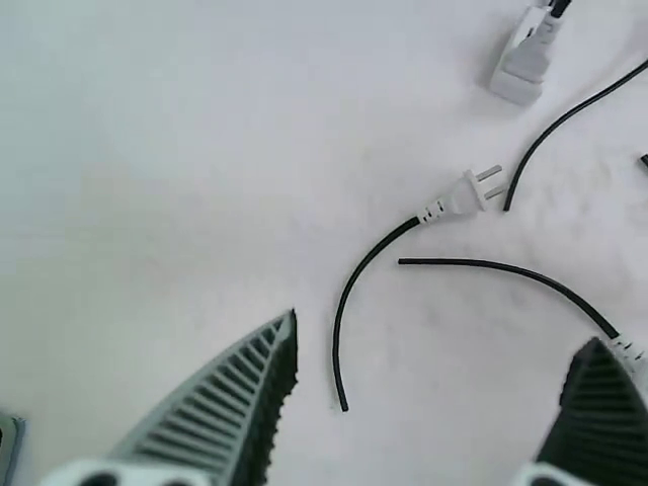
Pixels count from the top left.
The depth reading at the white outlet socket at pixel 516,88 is 271 millimeters.
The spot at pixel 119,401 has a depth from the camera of 279 millimeters.
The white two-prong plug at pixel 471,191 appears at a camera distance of 265 millimeters.
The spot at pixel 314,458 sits 260 millimeters from the camera.
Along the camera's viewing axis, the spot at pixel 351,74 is 288 millimeters out.
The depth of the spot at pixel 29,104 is 313 millimeters.
